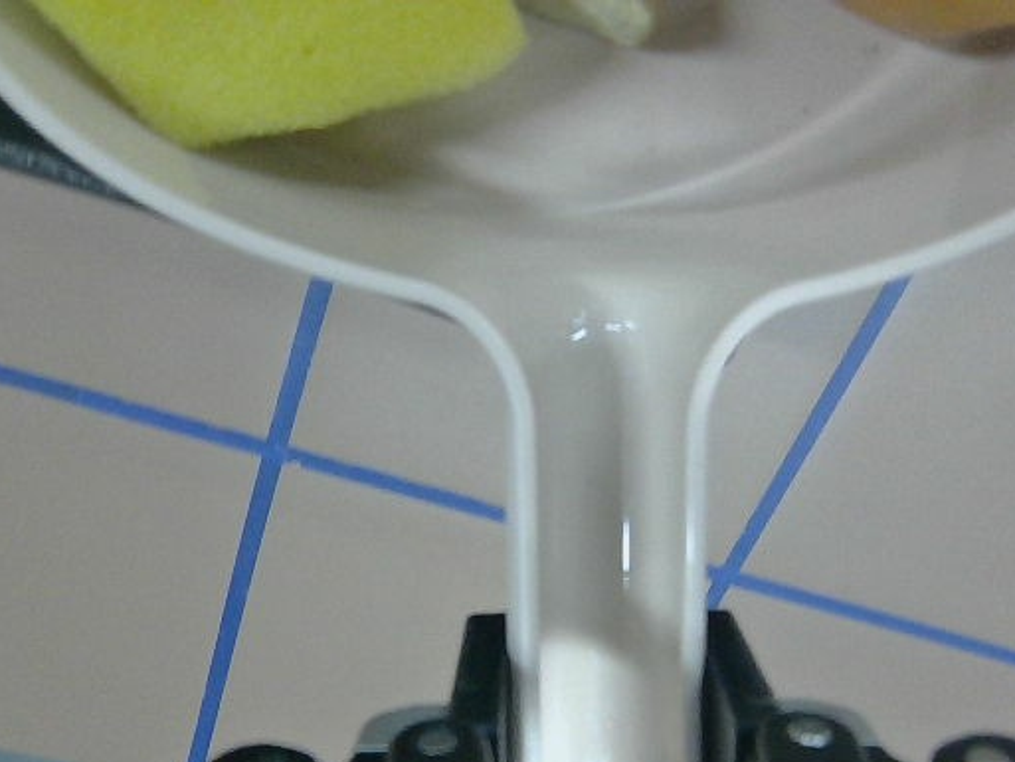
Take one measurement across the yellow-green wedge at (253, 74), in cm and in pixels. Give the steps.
Actual size ≈ 6.8 cm
Endpoints: (97, 74), (497, 74)
Size in the image = 497 - 97 = 400 px
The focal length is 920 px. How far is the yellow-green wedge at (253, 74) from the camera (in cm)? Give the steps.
Distance from the camera = focal length · actual size / size in the image = 920 · 6.8 / 400 = 15.6 cm
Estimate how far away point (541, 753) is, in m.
0.144
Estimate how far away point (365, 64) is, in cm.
16.1
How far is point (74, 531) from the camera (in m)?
0.436
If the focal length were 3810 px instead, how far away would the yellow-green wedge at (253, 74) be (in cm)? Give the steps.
Distance from the camera = focal length · actual size / size in the image = 3810 · 6.8 / 400 = 64.8 cm
